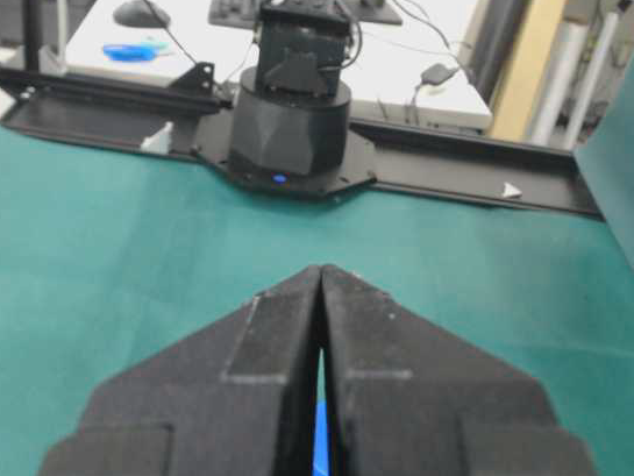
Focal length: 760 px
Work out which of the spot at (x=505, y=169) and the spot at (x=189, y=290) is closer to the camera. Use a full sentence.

Of the two, the spot at (x=505, y=169) and the spot at (x=189, y=290), the one nearest the camera is the spot at (x=189, y=290).

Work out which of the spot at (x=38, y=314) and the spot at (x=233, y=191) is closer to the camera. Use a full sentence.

Of the two, the spot at (x=38, y=314) and the spot at (x=233, y=191), the one nearest the camera is the spot at (x=38, y=314).

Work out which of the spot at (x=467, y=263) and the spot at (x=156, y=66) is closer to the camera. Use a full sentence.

Of the two, the spot at (x=467, y=263) and the spot at (x=156, y=66), the one nearest the camera is the spot at (x=467, y=263).

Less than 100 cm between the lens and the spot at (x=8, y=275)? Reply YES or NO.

YES

